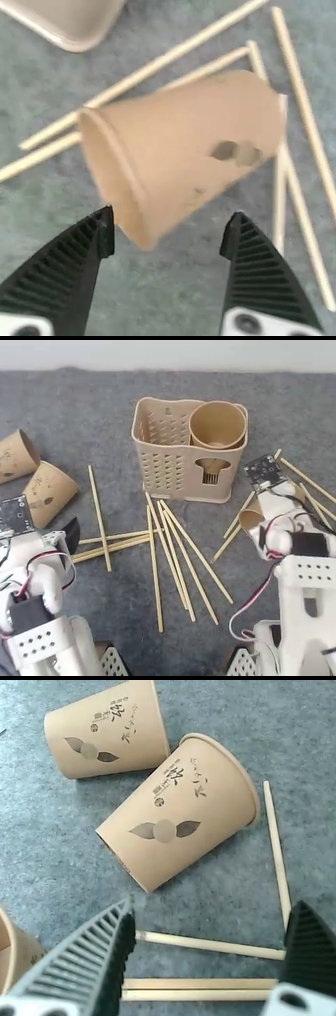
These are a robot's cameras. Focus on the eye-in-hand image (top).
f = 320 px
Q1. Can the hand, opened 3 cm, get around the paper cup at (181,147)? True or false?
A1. False.

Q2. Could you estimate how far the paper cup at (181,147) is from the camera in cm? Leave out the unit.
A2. 13.0

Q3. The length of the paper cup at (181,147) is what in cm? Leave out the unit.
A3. 9.9

